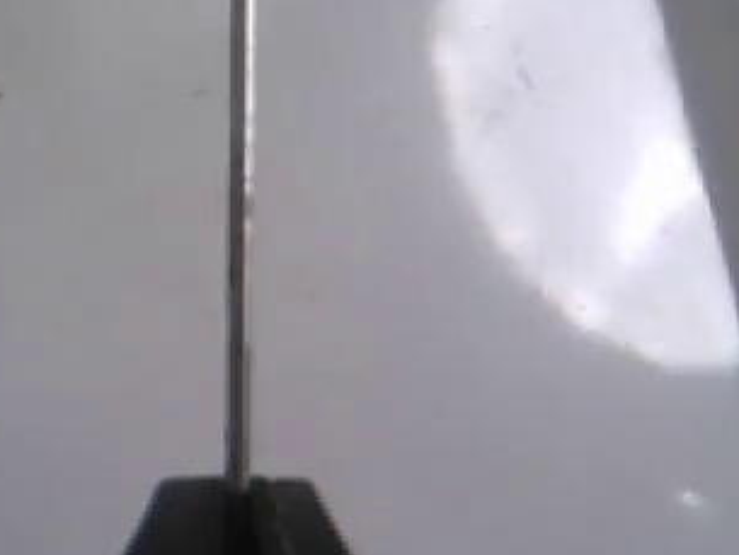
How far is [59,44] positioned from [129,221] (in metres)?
0.027

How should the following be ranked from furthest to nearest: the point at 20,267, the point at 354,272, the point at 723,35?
the point at 723,35 → the point at 354,272 → the point at 20,267

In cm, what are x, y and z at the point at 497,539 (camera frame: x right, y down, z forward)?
(2.1, 4.3, 20.2)

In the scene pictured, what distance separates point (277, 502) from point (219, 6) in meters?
0.098

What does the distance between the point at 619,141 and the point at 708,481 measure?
0.065 m

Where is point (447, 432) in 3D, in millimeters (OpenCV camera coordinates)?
(12, 25, 198)

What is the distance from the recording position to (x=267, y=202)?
0.183 m

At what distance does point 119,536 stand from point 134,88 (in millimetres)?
64

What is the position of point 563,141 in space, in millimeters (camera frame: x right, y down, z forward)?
(34, -24, 220)

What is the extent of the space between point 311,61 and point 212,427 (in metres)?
0.061

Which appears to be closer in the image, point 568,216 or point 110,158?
point 110,158

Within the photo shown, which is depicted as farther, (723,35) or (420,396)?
(723,35)

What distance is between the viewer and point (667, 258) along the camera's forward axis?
9.11 inches

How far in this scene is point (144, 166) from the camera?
0.172 meters

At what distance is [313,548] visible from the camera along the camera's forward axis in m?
0.100

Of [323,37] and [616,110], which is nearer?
[323,37]

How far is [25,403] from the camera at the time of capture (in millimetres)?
158

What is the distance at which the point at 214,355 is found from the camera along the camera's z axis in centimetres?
17.5

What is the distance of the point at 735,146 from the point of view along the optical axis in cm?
23.9

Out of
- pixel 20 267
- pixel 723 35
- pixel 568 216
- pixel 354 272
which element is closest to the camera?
pixel 20 267

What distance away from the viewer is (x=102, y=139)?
0.169 metres

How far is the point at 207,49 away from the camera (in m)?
0.180

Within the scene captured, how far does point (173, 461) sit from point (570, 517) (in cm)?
7.6
